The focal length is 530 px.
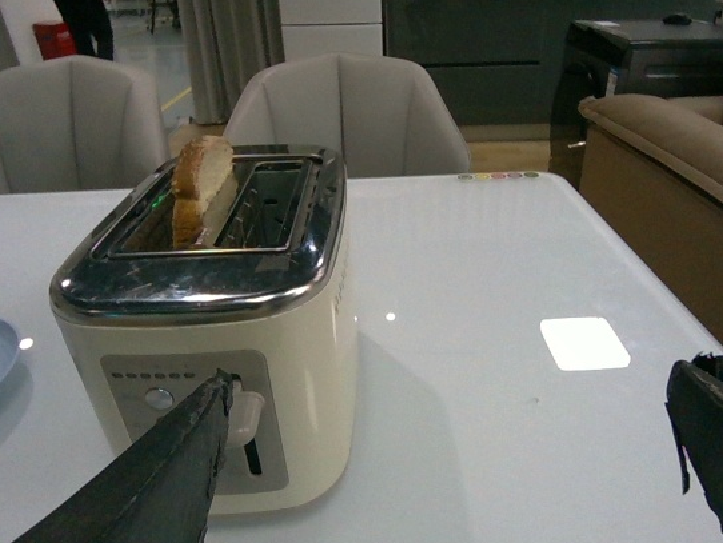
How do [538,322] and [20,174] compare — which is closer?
[538,322]

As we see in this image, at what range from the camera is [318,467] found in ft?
1.11

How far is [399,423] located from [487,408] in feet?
0.25

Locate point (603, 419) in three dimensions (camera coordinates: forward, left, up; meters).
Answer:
(0.431, -0.200, -0.122)

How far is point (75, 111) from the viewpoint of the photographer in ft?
3.46

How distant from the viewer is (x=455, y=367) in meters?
0.49

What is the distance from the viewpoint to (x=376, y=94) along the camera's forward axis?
41.07 inches

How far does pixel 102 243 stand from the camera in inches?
12.22

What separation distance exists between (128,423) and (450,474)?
0.23 meters

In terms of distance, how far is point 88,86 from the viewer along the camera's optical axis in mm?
1049

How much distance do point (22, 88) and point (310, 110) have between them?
1.845ft

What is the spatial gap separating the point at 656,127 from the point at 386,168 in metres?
0.81

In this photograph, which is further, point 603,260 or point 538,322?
point 603,260

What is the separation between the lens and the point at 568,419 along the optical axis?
1.418 feet

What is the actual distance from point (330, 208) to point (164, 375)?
0.14m

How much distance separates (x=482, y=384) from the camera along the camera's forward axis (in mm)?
471

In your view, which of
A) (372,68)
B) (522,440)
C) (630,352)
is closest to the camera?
(522,440)

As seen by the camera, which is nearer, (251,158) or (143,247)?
(143,247)

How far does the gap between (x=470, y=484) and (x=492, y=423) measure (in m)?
0.06

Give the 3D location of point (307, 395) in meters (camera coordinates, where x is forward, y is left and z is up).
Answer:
(0.301, 0.030, -0.070)

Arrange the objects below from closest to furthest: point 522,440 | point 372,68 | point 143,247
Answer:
point 143,247
point 522,440
point 372,68

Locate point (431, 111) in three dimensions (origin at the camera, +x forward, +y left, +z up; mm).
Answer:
(1002, -134, 306)

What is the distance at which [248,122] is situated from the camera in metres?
1.01
